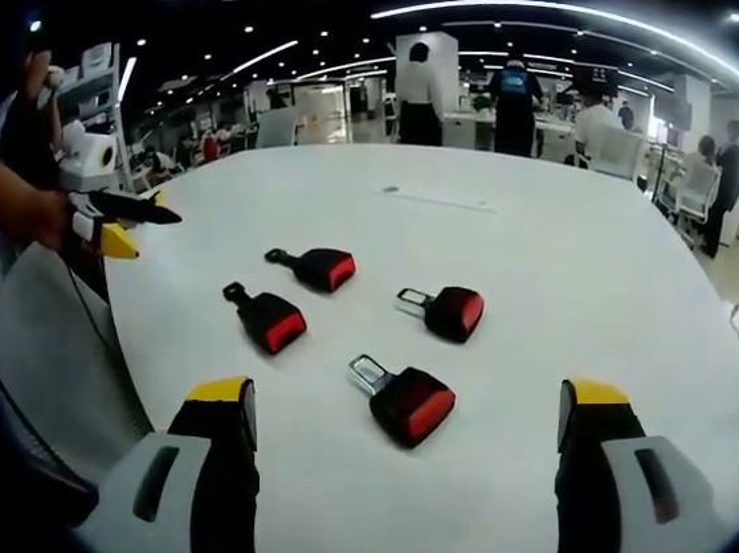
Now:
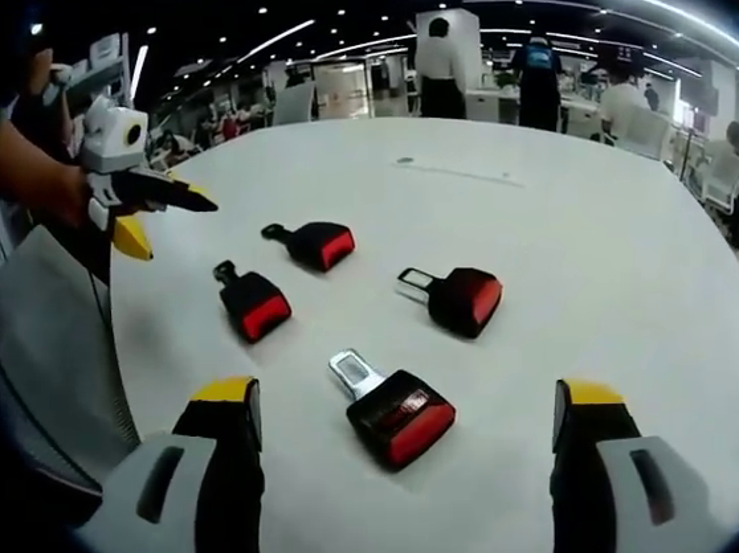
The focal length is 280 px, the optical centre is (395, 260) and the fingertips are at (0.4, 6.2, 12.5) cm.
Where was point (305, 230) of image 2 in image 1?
[310, 256]
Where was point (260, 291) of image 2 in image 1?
[276, 309]
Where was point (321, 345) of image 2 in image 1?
[337, 354]
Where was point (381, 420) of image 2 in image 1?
[398, 406]
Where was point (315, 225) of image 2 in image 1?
[320, 251]
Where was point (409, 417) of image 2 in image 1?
[421, 401]
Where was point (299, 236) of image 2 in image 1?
[305, 261]
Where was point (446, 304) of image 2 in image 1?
[439, 317]
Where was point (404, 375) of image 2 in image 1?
[413, 370]
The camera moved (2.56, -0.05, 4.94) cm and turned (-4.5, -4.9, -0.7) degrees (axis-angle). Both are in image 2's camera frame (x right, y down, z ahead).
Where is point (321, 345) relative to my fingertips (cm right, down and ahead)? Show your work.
In image 1: (337, 354)
Lens distortion: small
Corrected for the turn = (337, 354) rotated by (4.5, 4.9, 0.7) degrees = (362, 328)
Shift in x = 362 - 321 = 41 px
Pixels from centre = 362 - 395 = -33 px
Depth = (focal length × move right - pixels from centre × move ahead) / shift = (280 × 2.56 - (-33) × 4.94) / 41 = (716.8 - (-163.02)) / 41 = 879.82 / 41 = 21.5 cm
Right of the camera ≈ -6.0 cm
Down from the camera ≈ 6.9 cm
Offset = (right, down, depth) - fingertips = (-6.0, 6.9, 21.5) - (0.4, 6.2, 12.5) = (-6.4, 0.7, 9.0) cm
Is that point where the fingertips would close? no
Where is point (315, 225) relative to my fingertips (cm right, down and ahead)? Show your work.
In image 1: (320, 251)
Lens distortion: small
Corrected for the turn = (320, 251) rotated by (4.5, 4.9, 0.7) degrees = (345, 228)
Shift in x = 345 - 315 = 30 px
Pixels from centre = 345 - 395 = -50 px
Depth = (focal length × move right - pixels from centre × move ahead) / shift = (280 × 2.56 - (-50) × 4.94) / 30 = (716.8 - (-247)) / 30 = 963.8 / 30 = 32.1 cm
Right of the camera ≈ -9.4 cm
Down from the camera ≈ -4.2 cm
Offset = (right, down, depth) - fingertips = (-9.4, -4.2, 32.1) - (0.4, 6.2, 12.5) = (-9.8, -10.4, 19.6) cm
Is that point where the fingertips would close? no
